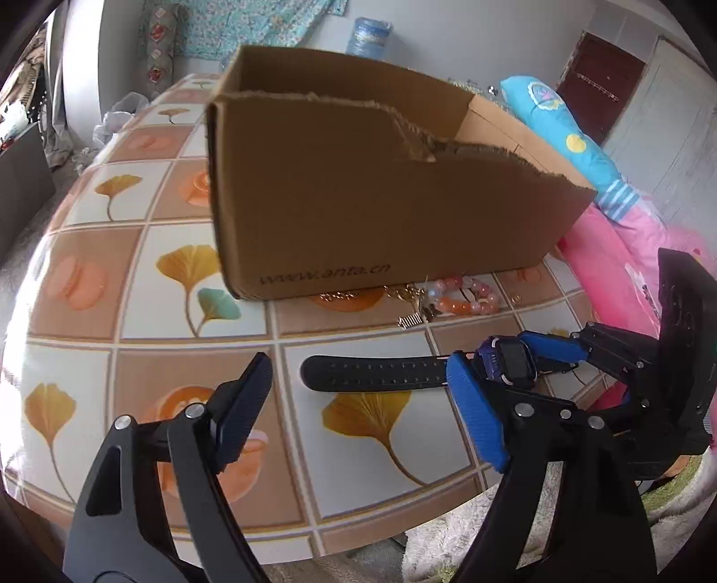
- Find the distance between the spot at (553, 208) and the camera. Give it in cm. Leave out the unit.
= 17.0
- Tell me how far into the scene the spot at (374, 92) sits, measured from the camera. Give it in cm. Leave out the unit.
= 26.6
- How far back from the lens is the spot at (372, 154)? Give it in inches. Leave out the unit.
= 3.7
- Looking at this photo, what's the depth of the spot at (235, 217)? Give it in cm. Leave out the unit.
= 9.9
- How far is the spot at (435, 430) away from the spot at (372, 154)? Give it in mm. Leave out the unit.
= 141
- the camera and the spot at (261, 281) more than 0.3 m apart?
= No.
